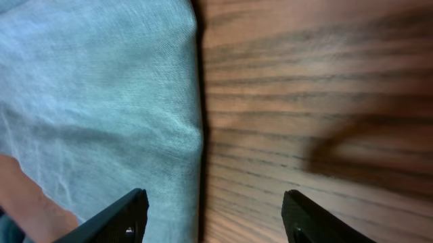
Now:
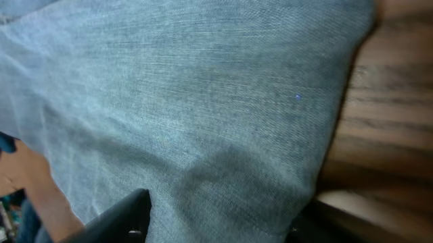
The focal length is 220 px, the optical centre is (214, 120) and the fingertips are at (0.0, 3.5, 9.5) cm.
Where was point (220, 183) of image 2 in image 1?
[150, 138]
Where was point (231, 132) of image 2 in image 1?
[144, 103]
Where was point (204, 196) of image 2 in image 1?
[141, 149]
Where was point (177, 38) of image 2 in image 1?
[100, 40]
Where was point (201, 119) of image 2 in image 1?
[126, 97]
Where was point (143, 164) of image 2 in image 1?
[97, 140]
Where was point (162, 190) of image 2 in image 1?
[111, 155]
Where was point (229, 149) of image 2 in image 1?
[146, 115]
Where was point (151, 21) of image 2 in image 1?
[80, 29]
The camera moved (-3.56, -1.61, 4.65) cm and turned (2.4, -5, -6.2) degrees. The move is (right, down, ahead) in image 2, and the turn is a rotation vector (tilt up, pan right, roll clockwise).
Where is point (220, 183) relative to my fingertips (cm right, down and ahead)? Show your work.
Same point in image 1: (150, 138)
Lens distortion: small
Corrected for the turn = (150, 138) rotated by (-2.4, 5, 6.2) degrees = (168, 141)
Parallax in x = 168 - 220 = -52 px
Pixels from centre = 168 - 214 = -46 px
Depth = (focal length * move right - pixels from centre * move ahead) / parallax = (220 * (-3.56) - (-46) * 4.65) / (-52) = (-783.2 - (-213.9)) / (-52) = -569.3 / (-52) = 10.9 cm
Right of the camera = (x - centre x) * depth / focal length = (220 - 214) * 10.9 / 220 = 0.3 cm
Down from the camera = (y - centre y) * depth / focal length = (183 - 120) * 10.9 / 220 = 3.1 cm
Offset = (right, down, depth) - fingertips = (0.3, 3.1, 10.9) - (0.0, 3.5, 9.5) = (0.3, -0.4, 1.4) cm
If I closed now, would that point be between the fingertips? maybe
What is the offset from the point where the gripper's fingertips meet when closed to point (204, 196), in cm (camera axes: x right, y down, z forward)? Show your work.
Same point in image 1: (141, 149)
Lens distortion: small
Corrected for the turn = (141, 149) rotated by (-2.4, 5, 6.2) degrees = (158, 151)
Parallax in x = 158 - 204 = -46 px
Pixels from centre = 158 - 214 = -56 px
Depth = (focal length * move right - pixels from centre * move ahead) / parallax = (220 * (-3.56) - (-56) * 4.65) / (-46) = (-783.2 - (-260.4)) / (-46) = -522.8 / (-46) = 11.4 cm
Right of the camera = (x - centre x) * depth / focal length = (204 - 214) * 11.4 / 220 = -0.5 cm
Down from the camera = (y - centre y) * depth / focal length = (196 - 120) * 11.4 / 220 = 3.9 cm
Offset = (right, down, depth) - fingertips = (-0.5, 3.9, 11.4) - (0.0, 3.5, 9.5) = (-0.5, 0.4, 1.9) cm
If I closed now, would that point be between the fingertips? no
